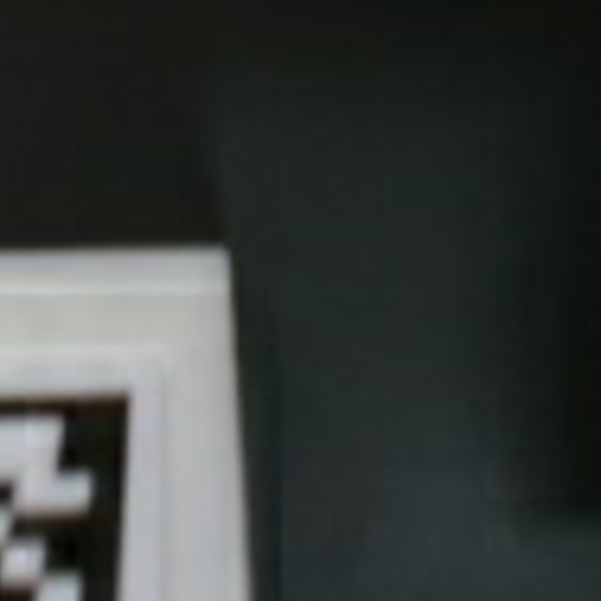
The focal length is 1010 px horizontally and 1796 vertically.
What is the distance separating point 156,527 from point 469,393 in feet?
0.134

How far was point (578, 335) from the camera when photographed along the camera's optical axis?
0.097 metres

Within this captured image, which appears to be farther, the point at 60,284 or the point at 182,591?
the point at 60,284

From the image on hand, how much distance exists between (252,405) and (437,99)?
0.023m

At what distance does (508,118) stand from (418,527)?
2.4 centimetres

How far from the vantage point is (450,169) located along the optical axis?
0.302 ft

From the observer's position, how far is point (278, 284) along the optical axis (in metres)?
0.093

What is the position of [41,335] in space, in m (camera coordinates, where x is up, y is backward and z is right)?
(-0.002, -0.081, -0.021)

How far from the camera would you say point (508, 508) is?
0.101 m

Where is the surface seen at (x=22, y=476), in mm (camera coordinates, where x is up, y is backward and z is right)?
(-7, -69, -19)

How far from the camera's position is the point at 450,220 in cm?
9.3

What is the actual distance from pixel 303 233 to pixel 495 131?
0.69 inches

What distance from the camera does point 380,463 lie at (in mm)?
98

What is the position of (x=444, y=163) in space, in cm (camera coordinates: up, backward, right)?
(0.7, -9.2, 1.3)

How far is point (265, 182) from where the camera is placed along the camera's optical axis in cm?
9.0

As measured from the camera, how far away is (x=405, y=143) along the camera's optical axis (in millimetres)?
91

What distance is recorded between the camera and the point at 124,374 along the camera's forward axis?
0.078m

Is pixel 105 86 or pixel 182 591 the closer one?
pixel 182 591

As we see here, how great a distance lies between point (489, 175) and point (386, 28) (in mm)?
12

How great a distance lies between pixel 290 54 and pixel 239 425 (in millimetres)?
22
